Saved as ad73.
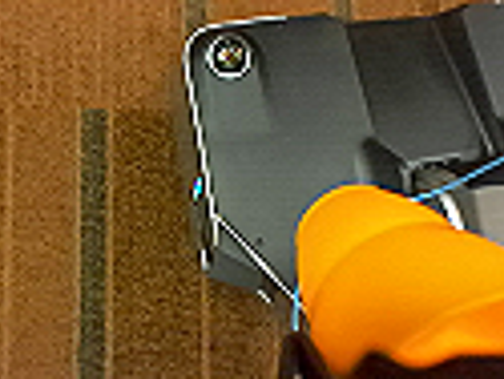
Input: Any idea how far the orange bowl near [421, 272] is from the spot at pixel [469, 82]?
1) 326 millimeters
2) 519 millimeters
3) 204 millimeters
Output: 2) 519 millimeters
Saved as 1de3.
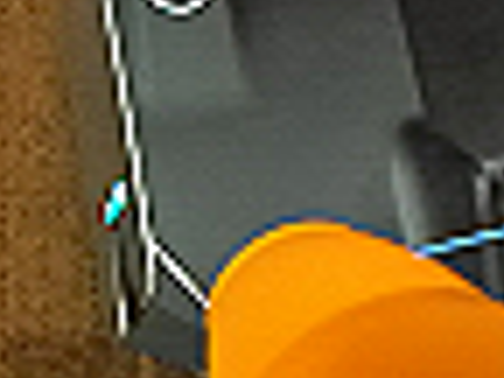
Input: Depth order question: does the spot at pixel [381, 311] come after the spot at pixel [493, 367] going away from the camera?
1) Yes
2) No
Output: 1) Yes
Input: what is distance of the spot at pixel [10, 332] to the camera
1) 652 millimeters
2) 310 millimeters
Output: 1) 652 millimeters
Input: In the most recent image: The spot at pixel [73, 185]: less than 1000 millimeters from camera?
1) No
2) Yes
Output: 2) Yes
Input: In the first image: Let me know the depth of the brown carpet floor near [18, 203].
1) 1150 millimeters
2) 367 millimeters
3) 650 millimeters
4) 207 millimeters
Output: 3) 650 millimeters
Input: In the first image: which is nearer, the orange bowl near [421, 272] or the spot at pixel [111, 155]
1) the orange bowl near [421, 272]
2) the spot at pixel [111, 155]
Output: 1) the orange bowl near [421, 272]
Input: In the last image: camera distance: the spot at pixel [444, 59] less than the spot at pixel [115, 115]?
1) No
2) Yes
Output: 1) No
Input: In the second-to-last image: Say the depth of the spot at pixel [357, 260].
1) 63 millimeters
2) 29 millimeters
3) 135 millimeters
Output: 3) 135 millimeters
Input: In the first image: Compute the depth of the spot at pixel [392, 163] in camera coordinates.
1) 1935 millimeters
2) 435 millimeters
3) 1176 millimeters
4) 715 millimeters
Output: 2) 435 millimeters
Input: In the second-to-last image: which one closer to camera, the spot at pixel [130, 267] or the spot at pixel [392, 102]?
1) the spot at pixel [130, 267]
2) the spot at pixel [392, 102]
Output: 2) the spot at pixel [392, 102]
